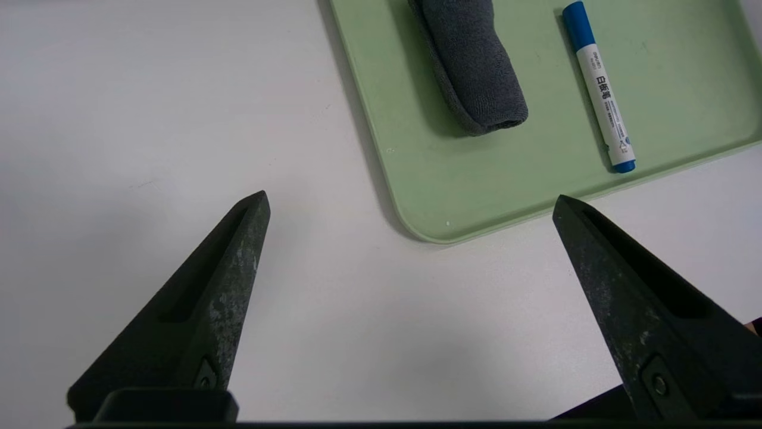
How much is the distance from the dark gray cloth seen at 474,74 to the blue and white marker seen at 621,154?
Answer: 5.6 in.
